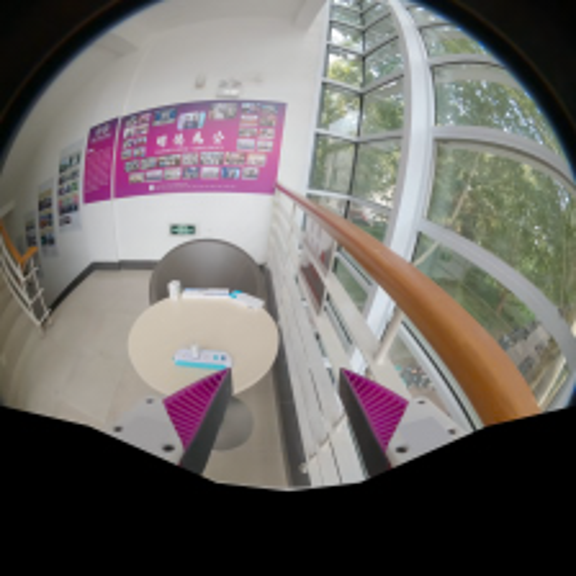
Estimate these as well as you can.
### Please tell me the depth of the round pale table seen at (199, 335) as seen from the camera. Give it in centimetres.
Looking through the camera, the round pale table seen at (199, 335) is about 77.9 centimetres away.

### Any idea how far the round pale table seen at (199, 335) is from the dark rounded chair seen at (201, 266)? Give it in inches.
Taking depth into account, the round pale table seen at (199, 335) and the dark rounded chair seen at (201, 266) are 34.6 inches apart.

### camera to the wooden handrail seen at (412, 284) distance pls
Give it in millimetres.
The wooden handrail seen at (412, 284) sits 301 millimetres from the camera.

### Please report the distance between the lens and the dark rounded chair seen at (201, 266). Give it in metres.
In this image, the depth of the dark rounded chair seen at (201, 266) is roughly 1.538 metres.

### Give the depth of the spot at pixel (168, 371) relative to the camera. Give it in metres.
The depth of the spot at pixel (168, 371) is 0.605 metres.

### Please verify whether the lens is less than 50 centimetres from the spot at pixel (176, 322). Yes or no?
No

